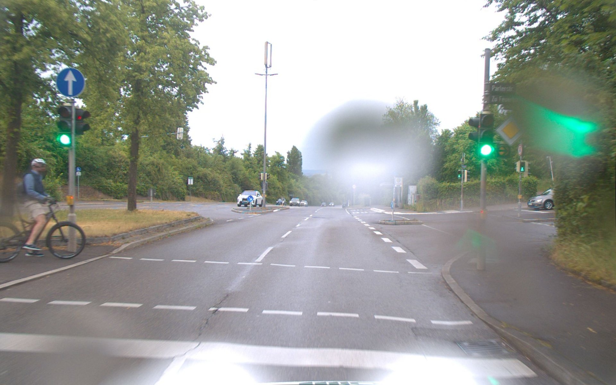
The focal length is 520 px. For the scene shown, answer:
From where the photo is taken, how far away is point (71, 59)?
14.6m

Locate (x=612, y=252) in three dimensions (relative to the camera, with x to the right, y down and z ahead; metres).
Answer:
(5.08, 1.03, 8.77)

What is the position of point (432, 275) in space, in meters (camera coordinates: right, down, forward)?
(2.40, 1.66, 10.46)

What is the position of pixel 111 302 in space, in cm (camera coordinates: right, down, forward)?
(-281, 150, 722)

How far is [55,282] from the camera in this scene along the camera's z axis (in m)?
8.53

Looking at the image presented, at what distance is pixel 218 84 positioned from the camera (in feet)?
65.6

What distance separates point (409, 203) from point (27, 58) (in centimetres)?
4675

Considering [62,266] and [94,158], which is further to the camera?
[94,158]

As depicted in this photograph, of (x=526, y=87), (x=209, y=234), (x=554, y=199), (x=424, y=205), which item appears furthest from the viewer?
(x=424, y=205)

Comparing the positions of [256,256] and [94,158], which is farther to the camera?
[94,158]

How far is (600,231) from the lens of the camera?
9780mm

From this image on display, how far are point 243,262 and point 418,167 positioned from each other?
4709 cm

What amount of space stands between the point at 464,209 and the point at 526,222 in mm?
12837

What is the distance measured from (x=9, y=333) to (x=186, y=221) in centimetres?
1356

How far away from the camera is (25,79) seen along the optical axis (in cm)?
1208

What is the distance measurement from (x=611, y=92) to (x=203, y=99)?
14.2 m

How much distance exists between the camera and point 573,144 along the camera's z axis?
38.1ft

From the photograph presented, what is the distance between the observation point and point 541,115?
14.6 meters

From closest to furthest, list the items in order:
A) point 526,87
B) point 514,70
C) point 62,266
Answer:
point 62,266 → point 526,87 → point 514,70

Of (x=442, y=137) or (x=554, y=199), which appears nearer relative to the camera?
(x=554, y=199)

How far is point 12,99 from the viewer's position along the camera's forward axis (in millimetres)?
12584

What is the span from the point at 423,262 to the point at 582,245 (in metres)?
3.94

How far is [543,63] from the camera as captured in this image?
1296 cm
